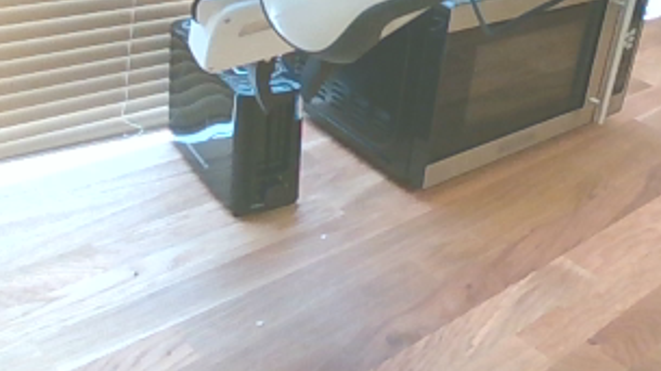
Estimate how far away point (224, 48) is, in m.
0.725
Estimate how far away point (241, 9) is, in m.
0.702
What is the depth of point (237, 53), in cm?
73.9
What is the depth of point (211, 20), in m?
0.700
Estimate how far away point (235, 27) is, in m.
0.712
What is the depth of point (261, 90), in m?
0.812
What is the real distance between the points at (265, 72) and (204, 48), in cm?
8.6
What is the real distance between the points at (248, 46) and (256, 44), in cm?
0.8
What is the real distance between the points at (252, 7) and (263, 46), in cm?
5.4
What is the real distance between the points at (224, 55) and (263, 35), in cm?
3.7
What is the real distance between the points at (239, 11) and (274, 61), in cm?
9.6
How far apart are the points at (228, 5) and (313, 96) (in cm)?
19.3
